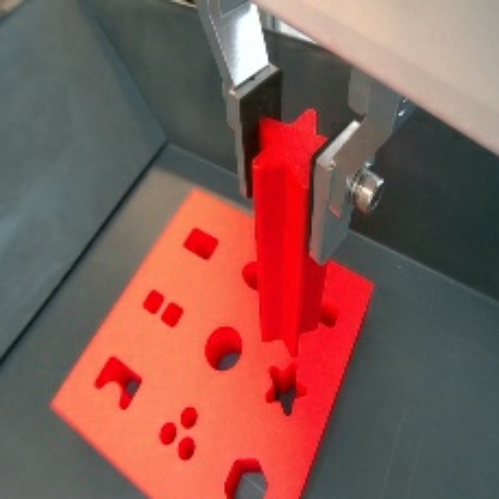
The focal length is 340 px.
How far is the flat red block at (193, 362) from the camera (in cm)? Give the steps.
Real span ≈ 22.7 cm
Edge pixels: (109, 314), (321, 436)
Span in the image = √((321 - 109)² + (436 - 314)²) = 245 px
Depth = focal length · real span / span in the image = 340 · 22.7 / 245 = 31.5 cm
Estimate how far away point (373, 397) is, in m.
0.348
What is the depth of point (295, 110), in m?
0.392
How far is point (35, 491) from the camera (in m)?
0.326
